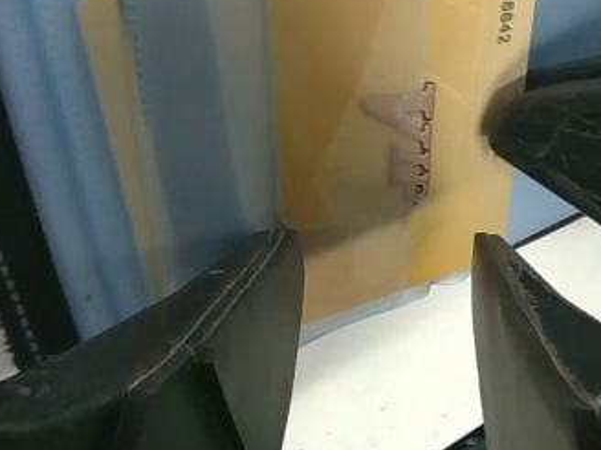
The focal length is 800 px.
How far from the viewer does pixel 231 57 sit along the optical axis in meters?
0.13

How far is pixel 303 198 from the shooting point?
0.494 ft

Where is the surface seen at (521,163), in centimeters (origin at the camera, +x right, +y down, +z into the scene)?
(4.4, -1.2, 15.4)

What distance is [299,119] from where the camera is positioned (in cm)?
14.0

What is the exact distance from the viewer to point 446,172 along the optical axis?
0.536 feet

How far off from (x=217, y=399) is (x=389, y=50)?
75 mm

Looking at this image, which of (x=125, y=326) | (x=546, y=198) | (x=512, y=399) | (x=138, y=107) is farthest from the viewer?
(x=546, y=198)

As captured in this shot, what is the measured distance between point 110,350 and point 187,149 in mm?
49

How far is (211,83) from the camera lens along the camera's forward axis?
129mm

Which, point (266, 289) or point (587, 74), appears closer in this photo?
point (266, 289)

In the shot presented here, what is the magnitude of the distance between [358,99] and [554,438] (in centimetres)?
9.5

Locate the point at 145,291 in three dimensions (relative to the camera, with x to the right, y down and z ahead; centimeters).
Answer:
(-2.7, 1.1, 14.5)

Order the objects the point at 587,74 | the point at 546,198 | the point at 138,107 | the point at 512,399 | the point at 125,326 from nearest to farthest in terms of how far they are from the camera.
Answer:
1. the point at 512,399
2. the point at 125,326
3. the point at 138,107
4. the point at 587,74
5. the point at 546,198

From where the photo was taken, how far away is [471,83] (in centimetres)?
15.2

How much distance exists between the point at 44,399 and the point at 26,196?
0.193 ft

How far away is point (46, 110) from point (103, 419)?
0.07 m

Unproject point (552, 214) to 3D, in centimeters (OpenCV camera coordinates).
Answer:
(6.4, -0.2, 19.6)

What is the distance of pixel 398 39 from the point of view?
14.0cm

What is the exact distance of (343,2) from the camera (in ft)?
0.43

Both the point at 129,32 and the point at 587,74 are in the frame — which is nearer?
the point at 129,32

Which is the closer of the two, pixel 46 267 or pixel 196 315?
pixel 196 315

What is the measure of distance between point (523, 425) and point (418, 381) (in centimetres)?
14.4

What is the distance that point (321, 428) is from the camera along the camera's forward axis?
204 mm
